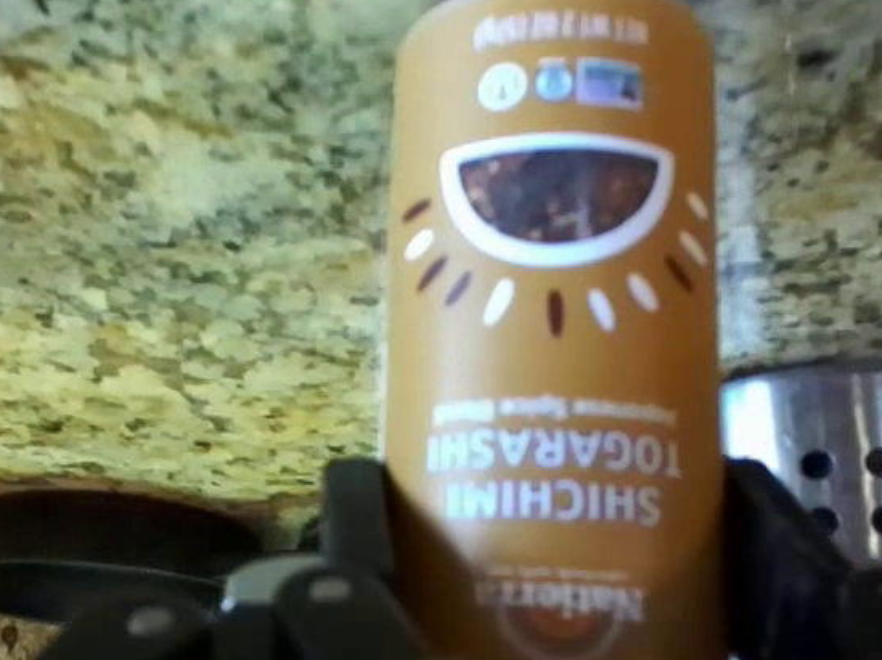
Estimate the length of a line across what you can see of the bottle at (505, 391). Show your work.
True size ≈ 4.5 cm
Opposite edges: (382, 396), (719, 383)
Size in the image = √((719 − 382)² + (396 − 383)²) = 337 px
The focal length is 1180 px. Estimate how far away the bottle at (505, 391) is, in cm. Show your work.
Depth = focal length × true size ÷ size in the image = 1180 × 4.5 ÷ 337 = 15.8 cm
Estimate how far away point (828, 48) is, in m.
0.20
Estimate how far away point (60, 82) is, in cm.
22.2
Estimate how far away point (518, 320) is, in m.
0.15
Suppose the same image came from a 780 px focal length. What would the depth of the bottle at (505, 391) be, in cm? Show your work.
Depth = focal length × true size ÷ size in the image = 780 × 4.5 ÷ 337 = 10.4 cm
